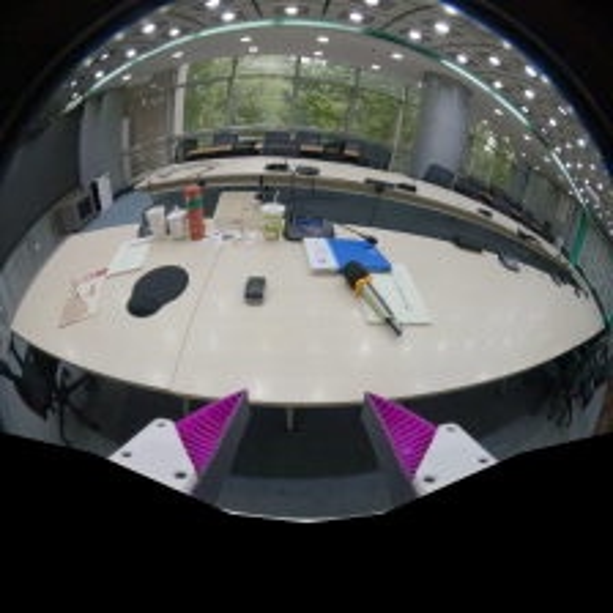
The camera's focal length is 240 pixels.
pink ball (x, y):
Can't see any pink ball
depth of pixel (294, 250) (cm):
87.0
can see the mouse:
Yes
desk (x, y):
(275, 343)
